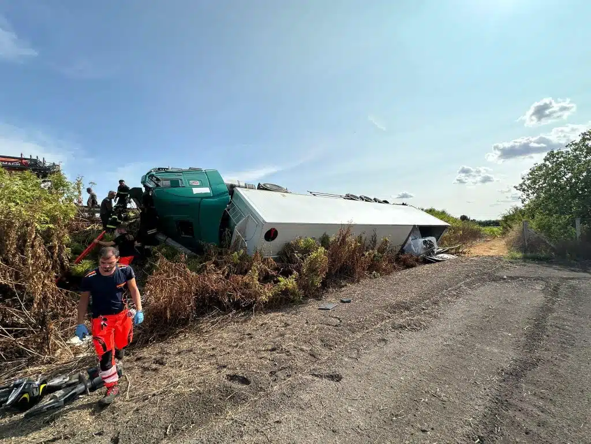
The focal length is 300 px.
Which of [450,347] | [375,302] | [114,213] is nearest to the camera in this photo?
[450,347]

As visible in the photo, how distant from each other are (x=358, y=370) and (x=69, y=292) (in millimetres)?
4269

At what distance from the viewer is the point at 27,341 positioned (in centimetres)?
358

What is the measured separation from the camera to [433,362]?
11.4 feet

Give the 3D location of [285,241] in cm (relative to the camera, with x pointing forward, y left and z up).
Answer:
(696, 24, -47)

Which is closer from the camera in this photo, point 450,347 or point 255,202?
point 450,347

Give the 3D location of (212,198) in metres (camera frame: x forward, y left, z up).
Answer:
(6.69, 1.87, 0.53)

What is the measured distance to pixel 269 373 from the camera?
318 centimetres

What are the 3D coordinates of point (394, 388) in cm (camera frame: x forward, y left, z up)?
(291, -98, -164)

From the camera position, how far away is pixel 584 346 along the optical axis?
12.7ft

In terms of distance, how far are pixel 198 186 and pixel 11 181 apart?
3.11m

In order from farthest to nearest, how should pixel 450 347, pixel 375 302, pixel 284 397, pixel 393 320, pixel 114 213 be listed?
pixel 114 213, pixel 375 302, pixel 393 320, pixel 450 347, pixel 284 397

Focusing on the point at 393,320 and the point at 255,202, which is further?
the point at 255,202

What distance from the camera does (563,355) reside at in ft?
11.9

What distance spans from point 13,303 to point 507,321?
7.13 meters

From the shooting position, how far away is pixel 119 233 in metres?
6.16

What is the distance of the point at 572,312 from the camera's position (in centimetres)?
525

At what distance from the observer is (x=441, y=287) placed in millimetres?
6875

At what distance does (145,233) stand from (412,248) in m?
8.98

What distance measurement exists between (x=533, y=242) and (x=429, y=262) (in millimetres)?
6568

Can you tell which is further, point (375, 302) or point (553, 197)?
point (553, 197)

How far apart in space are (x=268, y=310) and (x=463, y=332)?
10.3ft

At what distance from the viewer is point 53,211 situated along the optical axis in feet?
15.1
